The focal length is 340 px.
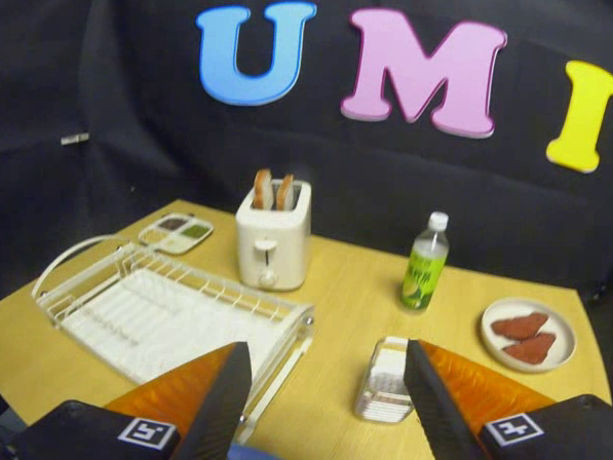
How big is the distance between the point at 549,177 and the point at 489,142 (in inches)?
7.03

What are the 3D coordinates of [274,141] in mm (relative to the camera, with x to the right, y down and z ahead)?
(-80, -248, 795)

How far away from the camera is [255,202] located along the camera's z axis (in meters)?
0.604

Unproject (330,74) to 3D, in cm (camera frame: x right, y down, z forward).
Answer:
(4.7, -39.3, 66.9)

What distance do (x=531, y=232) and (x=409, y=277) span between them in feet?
1.333

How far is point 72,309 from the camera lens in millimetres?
482

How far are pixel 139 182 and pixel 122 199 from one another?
10.4 cm

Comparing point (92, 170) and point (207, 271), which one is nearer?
point (207, 271)

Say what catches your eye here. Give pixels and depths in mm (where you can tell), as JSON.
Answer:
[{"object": "white toaster", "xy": [274, 245], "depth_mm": 546}, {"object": "small clear basket", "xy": [383, 380]}, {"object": "white dish rack", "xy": [168, 314], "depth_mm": 509}, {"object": "small sectioned tray", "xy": [176, 232], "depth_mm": 756}, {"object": "green bottle", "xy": [424, 265], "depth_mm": 512}]

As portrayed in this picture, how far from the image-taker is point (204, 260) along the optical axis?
0.685 metres

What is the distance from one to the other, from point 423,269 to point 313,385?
0.877ft

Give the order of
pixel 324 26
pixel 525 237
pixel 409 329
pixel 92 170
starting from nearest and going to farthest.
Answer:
pixel 409 329
pixel 324 26
pixel 525 237
pixel 92 170

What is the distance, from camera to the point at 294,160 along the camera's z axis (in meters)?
0.804

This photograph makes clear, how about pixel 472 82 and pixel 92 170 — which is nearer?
pixel 472 82

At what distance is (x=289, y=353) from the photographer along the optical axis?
1.536 ft

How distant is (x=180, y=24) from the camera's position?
2.303ft

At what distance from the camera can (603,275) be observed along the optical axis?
26.04 inches

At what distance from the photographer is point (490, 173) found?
0.660 metres
